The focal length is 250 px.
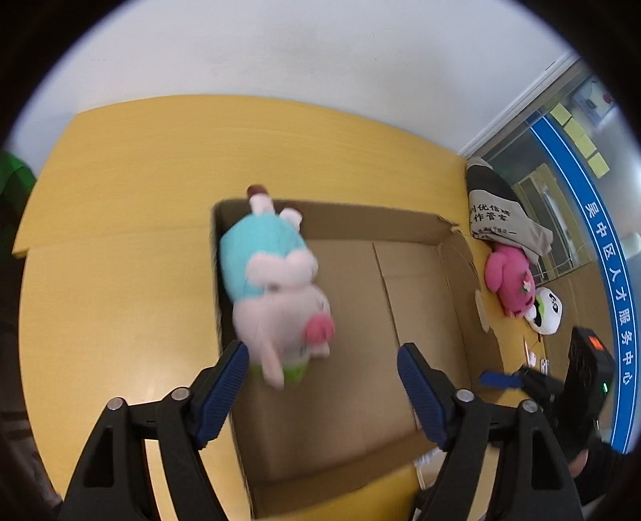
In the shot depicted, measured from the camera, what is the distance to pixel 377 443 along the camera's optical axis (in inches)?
11.47

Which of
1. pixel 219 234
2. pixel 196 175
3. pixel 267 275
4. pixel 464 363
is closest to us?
pixel 267 275

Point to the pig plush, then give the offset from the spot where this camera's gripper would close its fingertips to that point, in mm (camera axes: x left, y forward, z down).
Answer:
(277, 281), offset (42, 99, -29)

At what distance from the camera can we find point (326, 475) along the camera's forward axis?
239 mm

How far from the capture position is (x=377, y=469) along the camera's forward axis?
22.7cm

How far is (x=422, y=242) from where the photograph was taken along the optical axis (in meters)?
0.463

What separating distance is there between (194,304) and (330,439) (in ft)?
0.805

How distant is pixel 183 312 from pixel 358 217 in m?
0.268

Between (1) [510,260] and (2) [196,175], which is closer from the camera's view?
(2) [196,175]

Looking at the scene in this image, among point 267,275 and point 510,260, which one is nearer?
point 267,275

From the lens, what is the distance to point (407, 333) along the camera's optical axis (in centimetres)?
37.7

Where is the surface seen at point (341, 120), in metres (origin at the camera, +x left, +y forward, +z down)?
(-0.051, 0.549, -0.400)

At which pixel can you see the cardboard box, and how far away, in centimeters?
(421,321), 39.9 centimeters

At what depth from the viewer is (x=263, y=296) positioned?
229mm

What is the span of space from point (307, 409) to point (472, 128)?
1.030 metres

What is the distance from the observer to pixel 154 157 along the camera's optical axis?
0.321m

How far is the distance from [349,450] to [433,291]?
31.5 centimetres

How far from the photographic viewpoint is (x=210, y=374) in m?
0.085

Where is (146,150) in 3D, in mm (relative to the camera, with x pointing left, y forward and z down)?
(316, 318, -225)
